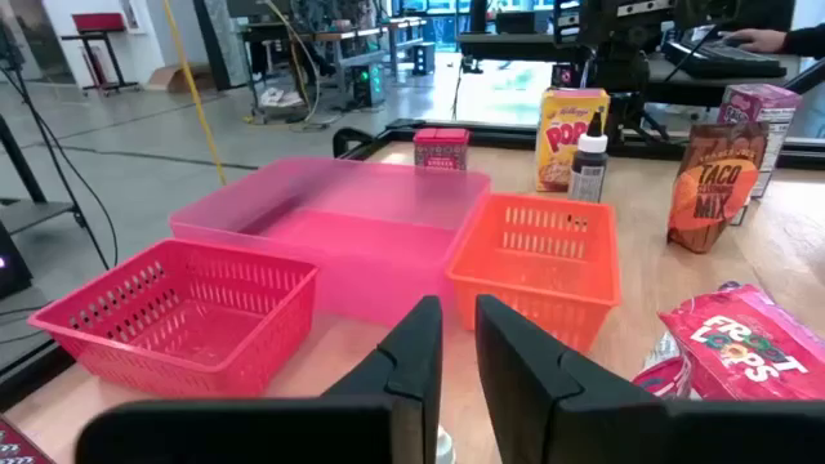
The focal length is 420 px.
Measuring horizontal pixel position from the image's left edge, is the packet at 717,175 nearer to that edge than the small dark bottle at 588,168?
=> no
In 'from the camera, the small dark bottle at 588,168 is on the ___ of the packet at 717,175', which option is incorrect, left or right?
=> right
